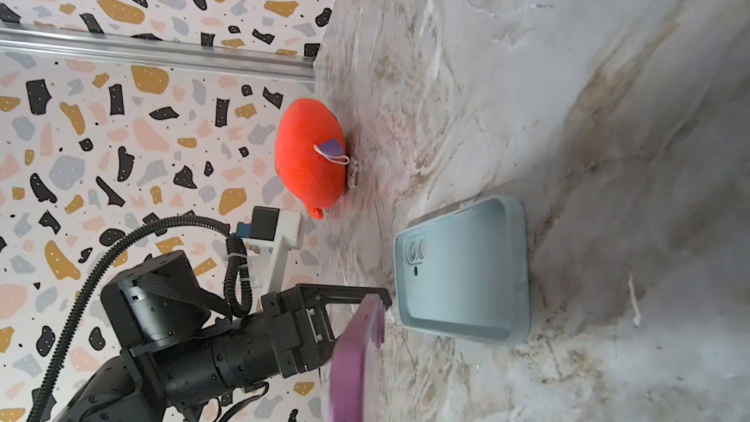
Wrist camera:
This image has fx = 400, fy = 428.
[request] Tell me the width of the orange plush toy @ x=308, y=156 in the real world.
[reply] 4.4 in
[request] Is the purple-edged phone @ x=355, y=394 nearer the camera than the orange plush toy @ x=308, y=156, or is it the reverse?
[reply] The purple-edged phone
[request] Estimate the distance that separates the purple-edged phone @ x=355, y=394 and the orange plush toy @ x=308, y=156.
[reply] 16.7 in
